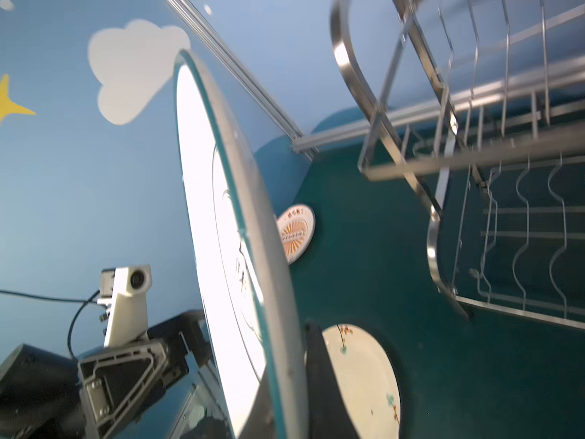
Operator: Could you estimate how much farther the spot at (293, 169) is from the camera than the spot at (403, 235)? Round it.
Robot: 37cm
Operator: Could you estimate how much farther the cream floral plate at (360, 379) is from the camera than the spot at (547, 150)? Round it.
Robot: 31cm
Operator: Could you estimate how much farther the spot at (324, 105) is from the camera than the spot at (101, 228)? Round it.
Robot: 14cm
Operator: Could you estimate how much farther the spot at (403, 317) is from the camera than the spot at (215, 229)? Round it.
Robot: 26cm
Operator: If I drew a straight line from the cream floral plate at (360, 379) to the spot at (215, 229), how long would it be? Round it.
Robot: 39cm
Operator: What's the straight distance from the spot at (293, 169) over to the spot at (403, 235)? Round it.
Robot: 48cm
